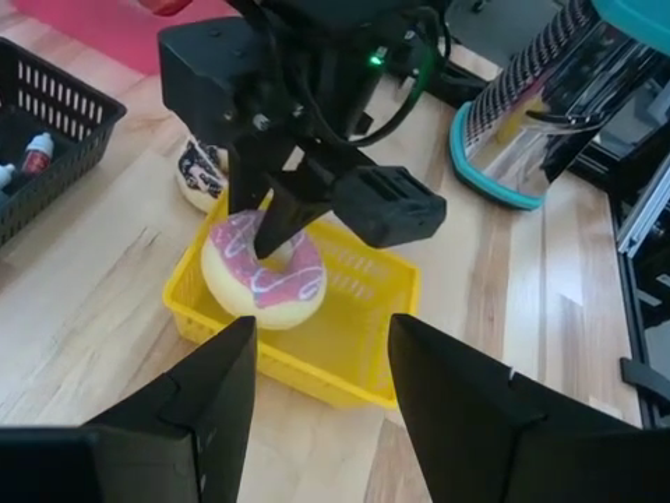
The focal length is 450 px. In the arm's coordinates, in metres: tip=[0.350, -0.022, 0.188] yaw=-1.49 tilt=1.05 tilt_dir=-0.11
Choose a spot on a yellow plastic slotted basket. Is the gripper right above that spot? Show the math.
Yellow plastic slotted basket: at (345, 351)
Going straight down, the gripper lands at: (198, 495)
Offset right in the image ≈ 0.098 m
Offset up in the image ≈ 0.102 m
Image right, in the arm's axes = (cos(yaw), sin(yaw)) = (cos(-1.49), sin(-1.49)) = (0.081, -0.997)
Image up, in the arm's axes = (-sin(yaw), cos(yaw)) = (0.997, 0.081)
Move = offset right × image right + offset up × image up = 0.098 × (0.081, -0.997) + 0.102 × (0.997, 0.081) = (0.110, -0.089) m
Target = tip + move = (0.350, -0.022) + (0.110, -0.089) = (0.460, -0.111) m
Distance to move = √(0.110² + (-0.089)²) = 0.141 m
Lined up (within 0.02 m)? 0.141 ≥ 0.02, so no
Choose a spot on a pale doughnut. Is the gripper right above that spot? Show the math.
Pale doughnut: at (258, 292)
Going straight down, the gripper lands at: (198, 495)
Offset right in the image ≈ 0.011 m
Offset up in the image ≈ 0.091 m
Image right, in the arm's axes = (cos(yaw), sin(yaw)) = (cos(-1.49), sin(-1.49)) = (0.081, -0.997)
Image up, in the arm's axes = (-sin(yaw), cos(yaw)) = (0.997, 0.081)
Move = offset right × image right + offset up × image up = 0.011 × (0.081, -0.997) + 0.091 × (0.997, 0.081) = (0.092, -0.004) m
Target = tip + move = (0.350, -0.022) + (0.092, -0.004) = (0.442, -0.026) m
Distance to move = √(0.092² + (-0.004)²) = 0.092 m
Lined up (within 0.02 m)? 0.092 ≥ 0.02, so no
